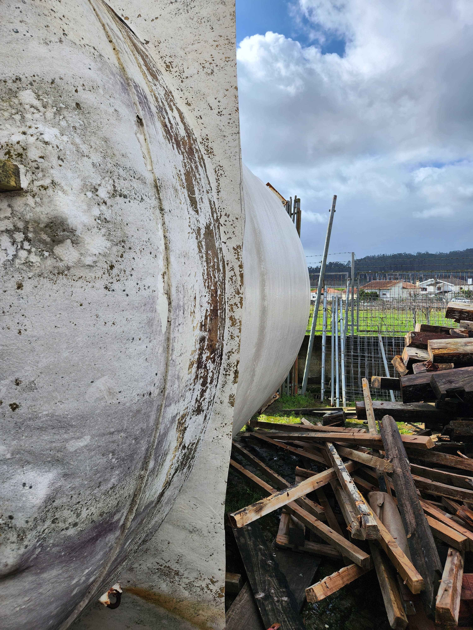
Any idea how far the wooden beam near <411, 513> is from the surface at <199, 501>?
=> approximately 4.7 feet
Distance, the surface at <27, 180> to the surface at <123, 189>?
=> approximately 1.0 feet
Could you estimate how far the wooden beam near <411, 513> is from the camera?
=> approximately 9.3 feet
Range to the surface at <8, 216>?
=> approximately 4.8 feet
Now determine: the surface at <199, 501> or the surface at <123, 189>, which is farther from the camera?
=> the surface at <199, 501>
